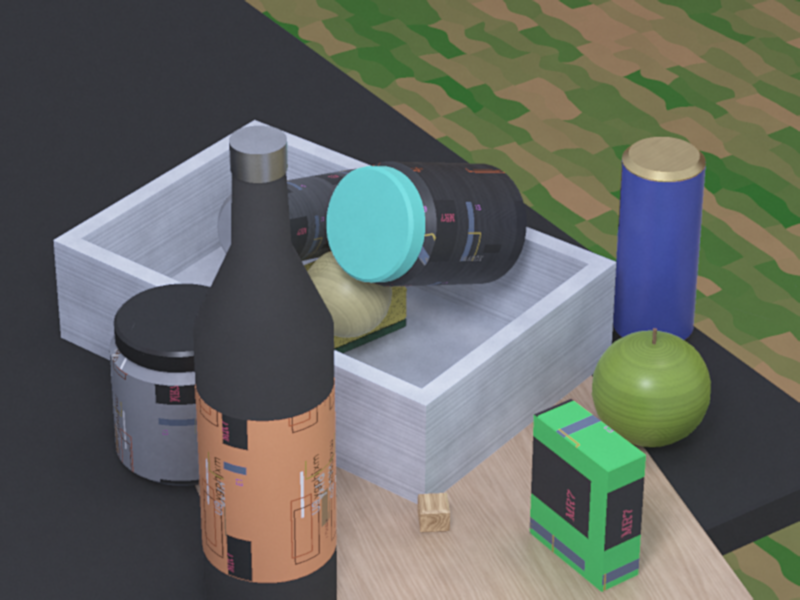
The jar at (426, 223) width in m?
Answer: 0.08 m
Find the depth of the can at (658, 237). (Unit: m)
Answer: 1.72 m
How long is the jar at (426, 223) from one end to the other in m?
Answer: 0.13 m
